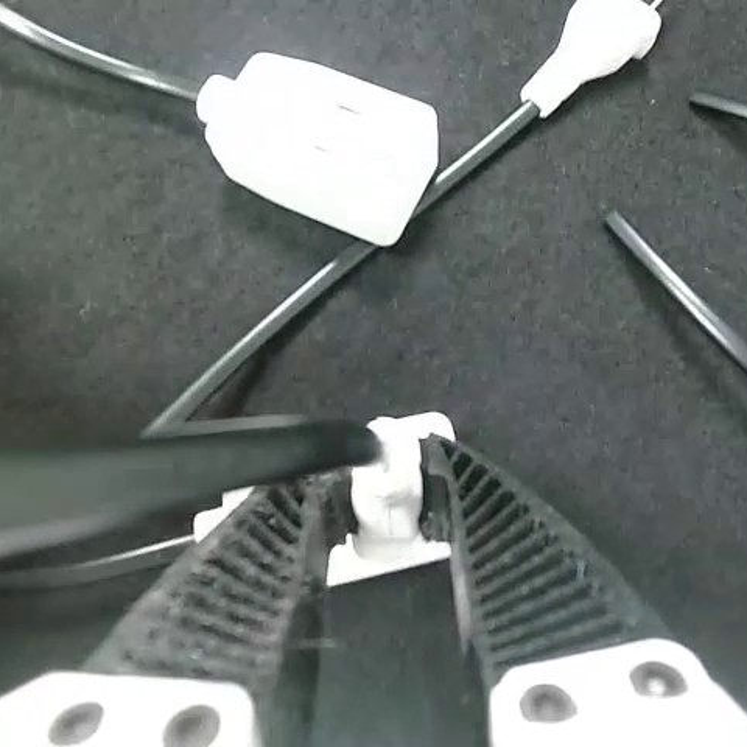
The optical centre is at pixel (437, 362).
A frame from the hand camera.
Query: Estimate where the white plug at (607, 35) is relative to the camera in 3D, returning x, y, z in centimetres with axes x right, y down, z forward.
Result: (4.4, -8.5, 18.4)
